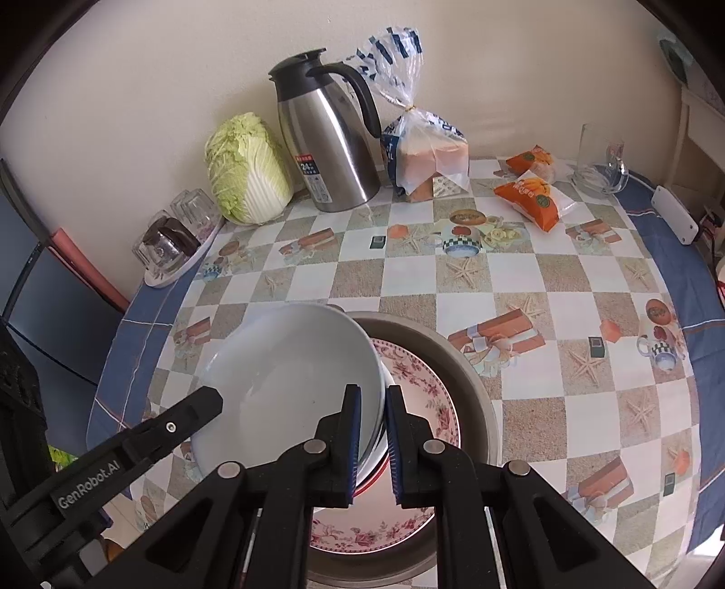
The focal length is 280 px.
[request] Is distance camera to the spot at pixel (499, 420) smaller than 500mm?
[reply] Yes
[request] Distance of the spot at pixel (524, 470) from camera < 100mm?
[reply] Yes
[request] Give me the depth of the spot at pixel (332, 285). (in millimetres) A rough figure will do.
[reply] 359mm
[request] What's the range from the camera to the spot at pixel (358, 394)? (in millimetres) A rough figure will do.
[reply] 108mm
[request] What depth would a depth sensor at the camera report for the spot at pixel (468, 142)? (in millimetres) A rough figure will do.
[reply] 426mm
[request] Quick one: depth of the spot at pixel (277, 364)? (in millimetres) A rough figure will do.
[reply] 165mm
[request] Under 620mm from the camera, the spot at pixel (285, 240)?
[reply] Yes
